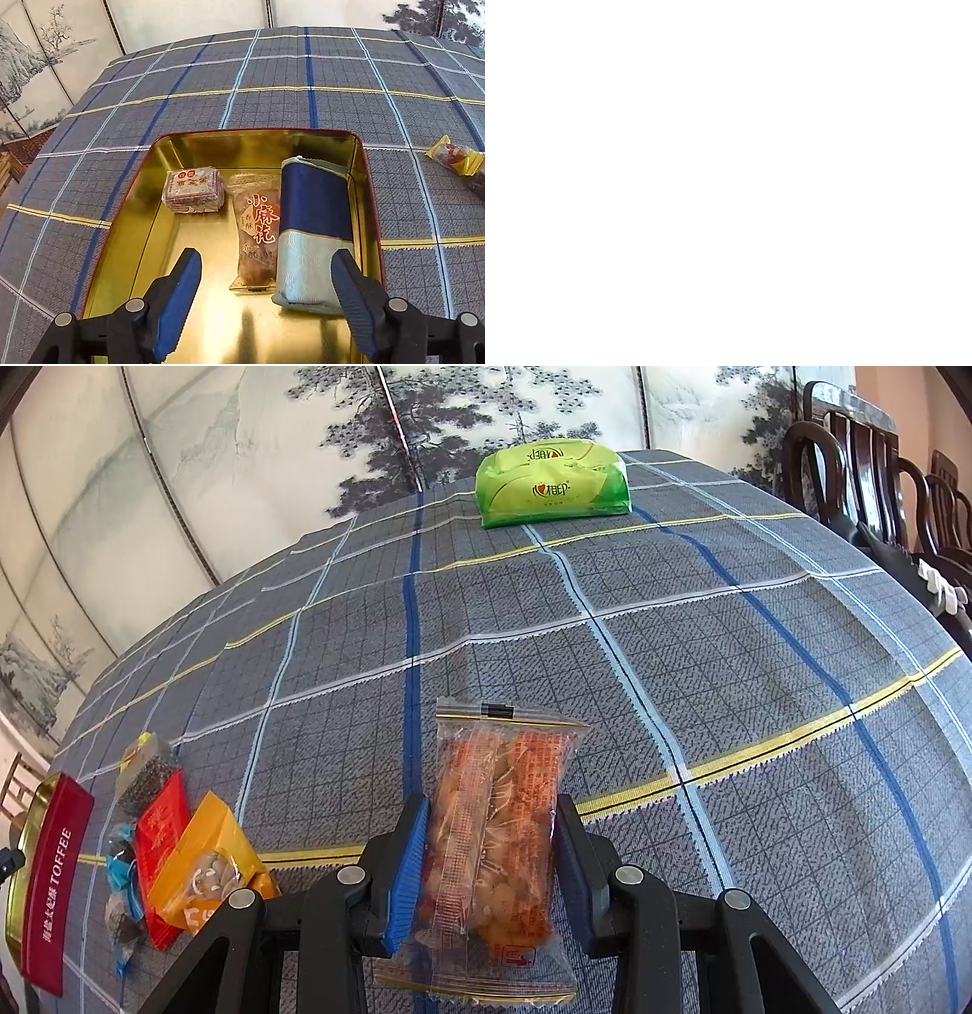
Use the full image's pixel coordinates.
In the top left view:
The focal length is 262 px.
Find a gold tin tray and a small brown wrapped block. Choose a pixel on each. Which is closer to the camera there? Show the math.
Gold tin tray: at (129, 237), depth ≈ 18.2 cm
Small brown wrapped block: at (194, 190), depth ≈ 20.7 cm
Compare the depths: 18.2 < 20.7
Closer: gold tin tray
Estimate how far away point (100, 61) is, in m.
0.75
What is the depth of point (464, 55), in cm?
39.7
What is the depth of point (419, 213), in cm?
19.6
